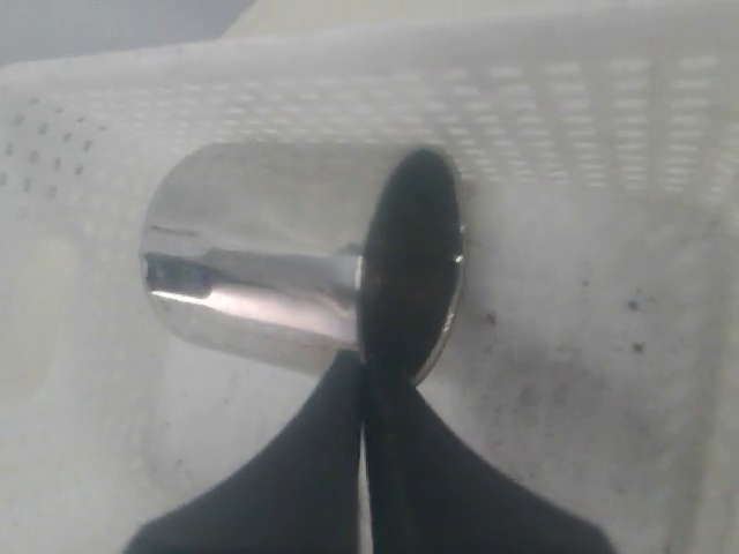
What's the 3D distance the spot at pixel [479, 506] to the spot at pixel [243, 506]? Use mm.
25
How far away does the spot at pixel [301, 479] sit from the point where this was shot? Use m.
0.068
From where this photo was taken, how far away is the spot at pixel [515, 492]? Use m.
0.066
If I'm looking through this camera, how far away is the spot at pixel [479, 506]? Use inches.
2.4
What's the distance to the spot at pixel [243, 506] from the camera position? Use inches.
2.4
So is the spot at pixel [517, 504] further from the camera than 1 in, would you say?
yes
